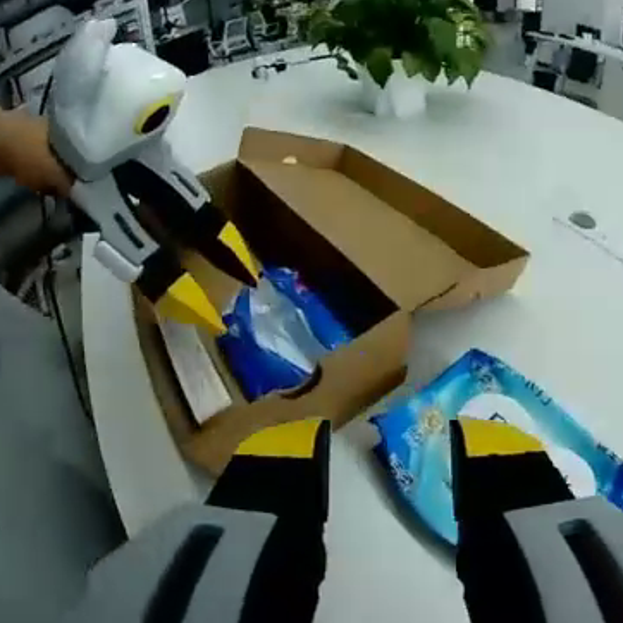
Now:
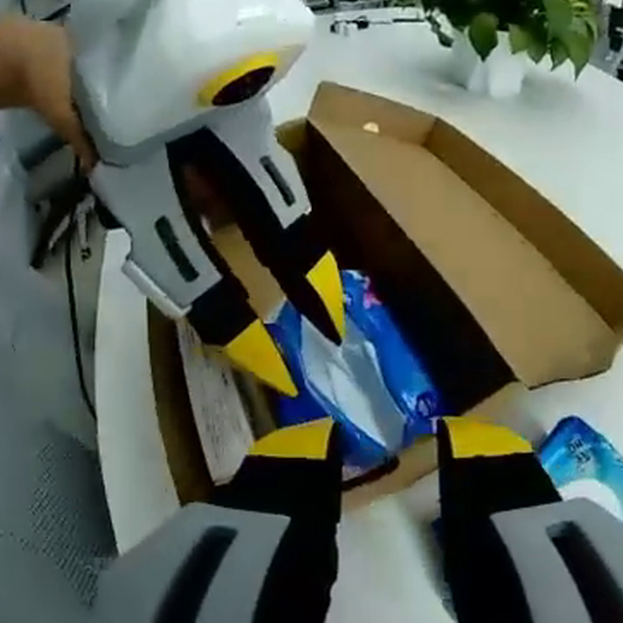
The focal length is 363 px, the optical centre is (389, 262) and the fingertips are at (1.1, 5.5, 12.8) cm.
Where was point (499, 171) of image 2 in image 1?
[396, 179]
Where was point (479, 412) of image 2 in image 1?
[376, 334]
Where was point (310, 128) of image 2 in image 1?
[240, 166]
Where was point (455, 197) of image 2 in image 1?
[360, 205]
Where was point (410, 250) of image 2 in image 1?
[326, 246]
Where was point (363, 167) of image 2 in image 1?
[285, 191]
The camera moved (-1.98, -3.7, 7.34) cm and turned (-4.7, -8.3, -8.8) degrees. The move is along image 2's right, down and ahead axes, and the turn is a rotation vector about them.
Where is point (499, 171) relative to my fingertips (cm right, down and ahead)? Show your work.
In image 1: (396, 179)
Lens distortion: too large to triangulate
Estimated depth: about 32.3 cm
Right of the camera: about 10.4 cm
Down from the camera: about -8.6 cm
Offset = (right, down, depth) - fingertips = (10.4, -8.6, 32.3) - (1.1, 5.5, 12.8) = (9.3, -14.1, 19.5) cm
Between the fingers? no
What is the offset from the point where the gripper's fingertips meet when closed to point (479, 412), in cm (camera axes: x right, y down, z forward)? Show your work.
In image 1: (376, 334)
Lens distortion: too large to triangulate
Estimated depth: about 13.9 cm
Right of the camera: about 3.8 cm
Down from the camera: about 6.3 cm
Offset = (right, down, depth) - fingertips = (3.8, 6.3, 13.9) - (1.1, 5.5, 12.8) = (2.7, 0.8, 1.1) cm
Between the fingers? maybe
